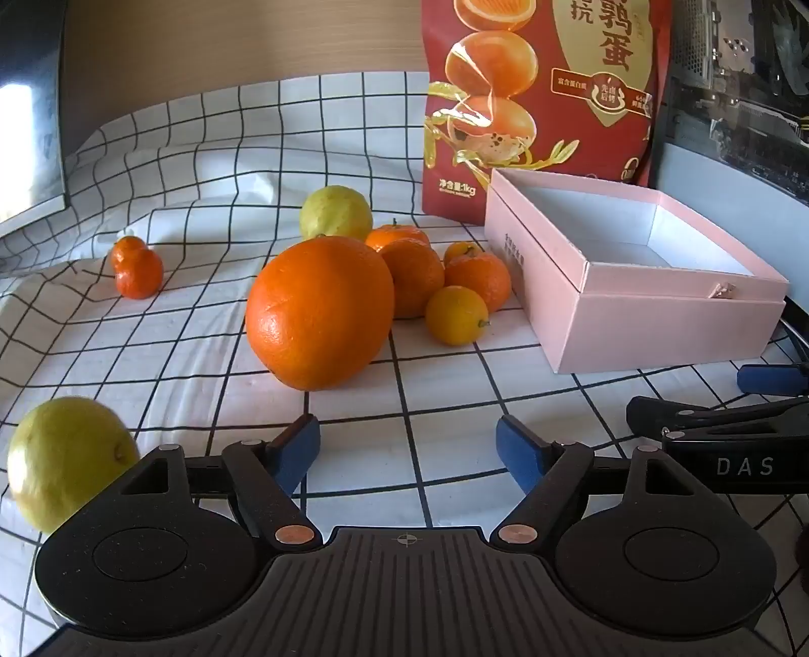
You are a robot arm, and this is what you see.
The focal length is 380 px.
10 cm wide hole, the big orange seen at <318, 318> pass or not Yes
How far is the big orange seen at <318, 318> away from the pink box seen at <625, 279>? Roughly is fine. 14 cm
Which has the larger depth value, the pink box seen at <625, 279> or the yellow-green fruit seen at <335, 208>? The yellow-green fruit
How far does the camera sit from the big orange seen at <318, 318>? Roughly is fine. 15 cm
